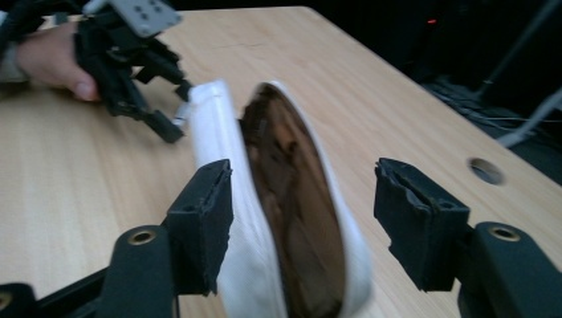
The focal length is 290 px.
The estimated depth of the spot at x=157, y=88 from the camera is 388 millimeters.
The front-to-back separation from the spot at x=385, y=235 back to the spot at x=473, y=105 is 1652 millimeters.
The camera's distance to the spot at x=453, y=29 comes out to 1788 millimeters.
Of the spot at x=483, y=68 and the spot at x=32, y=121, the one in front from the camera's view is the spot at x=32, y=121.
